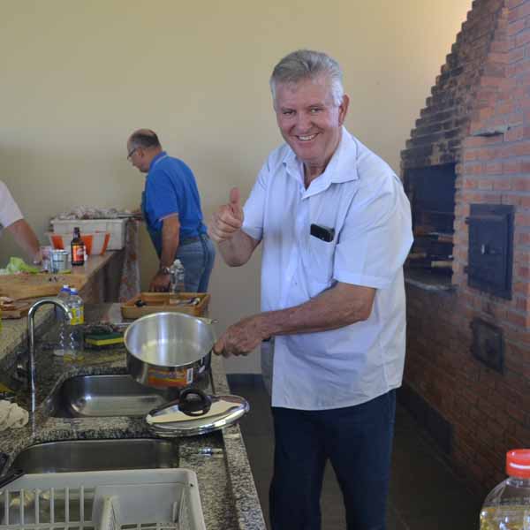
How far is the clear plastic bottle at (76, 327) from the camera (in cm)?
231.1
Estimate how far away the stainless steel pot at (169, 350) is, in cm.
181.7
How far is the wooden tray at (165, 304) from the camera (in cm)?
288.5
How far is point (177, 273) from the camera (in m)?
3.258
